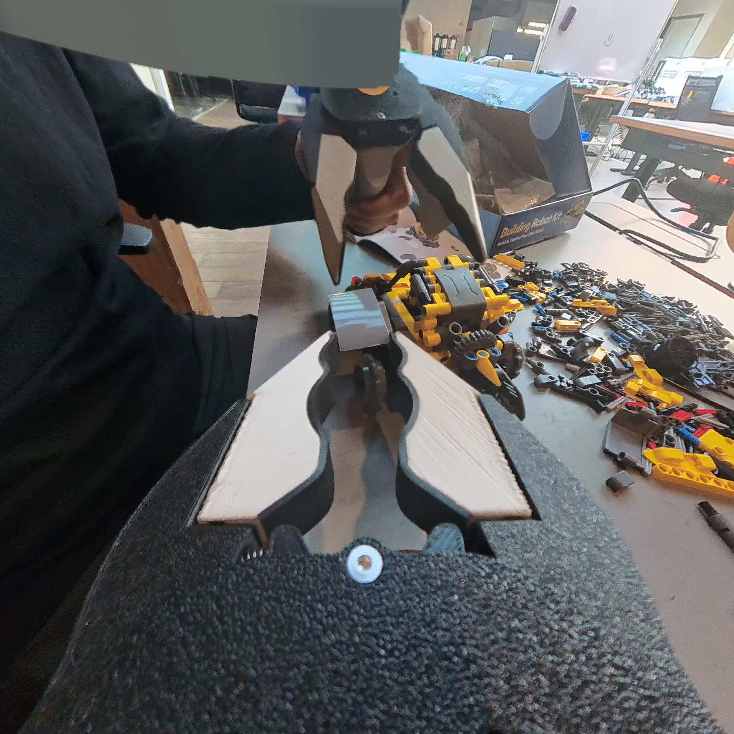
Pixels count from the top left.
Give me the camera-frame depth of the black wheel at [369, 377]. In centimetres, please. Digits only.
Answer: 19.7
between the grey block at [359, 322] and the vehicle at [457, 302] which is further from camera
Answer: vehicle
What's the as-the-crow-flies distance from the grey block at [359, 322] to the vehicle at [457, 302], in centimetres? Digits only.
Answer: 7.0
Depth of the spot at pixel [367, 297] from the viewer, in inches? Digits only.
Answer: 6.2
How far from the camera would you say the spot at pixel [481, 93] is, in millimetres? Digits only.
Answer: 353
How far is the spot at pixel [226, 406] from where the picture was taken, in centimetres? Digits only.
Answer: 34.5
